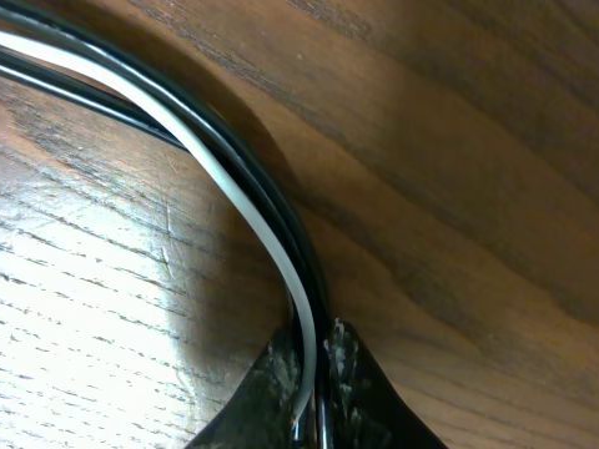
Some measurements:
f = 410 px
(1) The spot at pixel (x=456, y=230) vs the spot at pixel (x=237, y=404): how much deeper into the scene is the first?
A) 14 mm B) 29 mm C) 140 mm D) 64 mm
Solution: B) 29 mm
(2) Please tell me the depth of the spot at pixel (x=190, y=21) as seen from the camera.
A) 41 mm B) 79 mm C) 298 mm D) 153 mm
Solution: B) 79 mm
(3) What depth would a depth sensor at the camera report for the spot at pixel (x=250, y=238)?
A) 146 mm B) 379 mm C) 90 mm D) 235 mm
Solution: C) 90 mm
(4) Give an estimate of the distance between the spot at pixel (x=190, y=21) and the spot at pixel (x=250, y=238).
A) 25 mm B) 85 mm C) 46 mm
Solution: C) 46 mm
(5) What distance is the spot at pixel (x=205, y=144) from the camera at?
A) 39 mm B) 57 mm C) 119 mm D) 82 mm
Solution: D) 82 mm
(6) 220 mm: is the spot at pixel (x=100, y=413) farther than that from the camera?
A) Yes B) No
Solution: B) No
